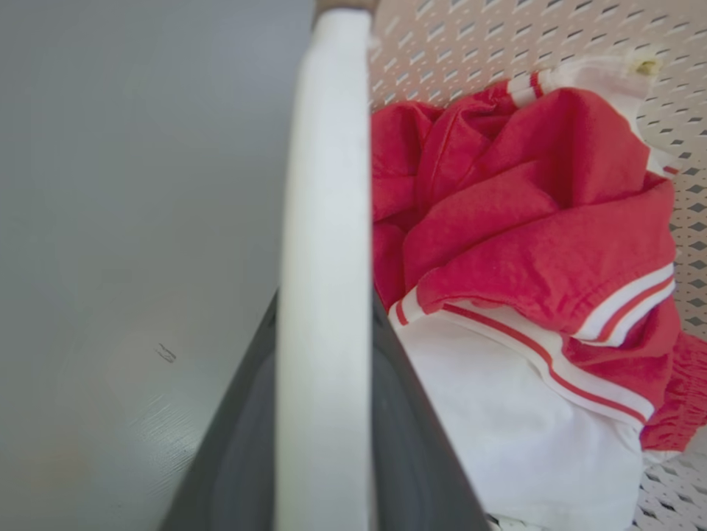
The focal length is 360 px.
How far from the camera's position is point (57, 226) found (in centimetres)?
32.8

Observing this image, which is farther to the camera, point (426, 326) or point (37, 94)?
point (37, 94)

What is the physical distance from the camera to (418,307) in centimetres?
14.2

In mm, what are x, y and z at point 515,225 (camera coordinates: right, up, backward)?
(60, 15, -142)

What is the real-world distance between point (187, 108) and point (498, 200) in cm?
32.8

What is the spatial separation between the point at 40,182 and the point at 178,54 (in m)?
0.194

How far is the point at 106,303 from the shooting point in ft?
1.100

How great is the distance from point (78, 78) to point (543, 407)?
1.553 feet

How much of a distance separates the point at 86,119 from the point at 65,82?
0.043 metres

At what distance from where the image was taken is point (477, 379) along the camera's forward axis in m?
0.147

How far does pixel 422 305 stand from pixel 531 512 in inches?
3.62

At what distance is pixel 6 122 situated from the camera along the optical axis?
31.1cm

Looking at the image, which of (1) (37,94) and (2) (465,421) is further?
(1) (37,94)

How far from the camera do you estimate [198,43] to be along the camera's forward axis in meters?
0.364

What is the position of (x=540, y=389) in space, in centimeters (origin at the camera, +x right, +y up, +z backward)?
(7.2, -4.7, -14.7)

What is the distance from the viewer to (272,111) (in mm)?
348

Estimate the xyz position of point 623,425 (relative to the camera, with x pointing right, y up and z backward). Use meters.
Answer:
(0.107, -0.064, -0.153)

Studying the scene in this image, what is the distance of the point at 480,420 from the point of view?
148 mm

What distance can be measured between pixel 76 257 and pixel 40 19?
252 millimetres

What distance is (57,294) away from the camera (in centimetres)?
32.7

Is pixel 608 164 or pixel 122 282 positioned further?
pixel 122 282
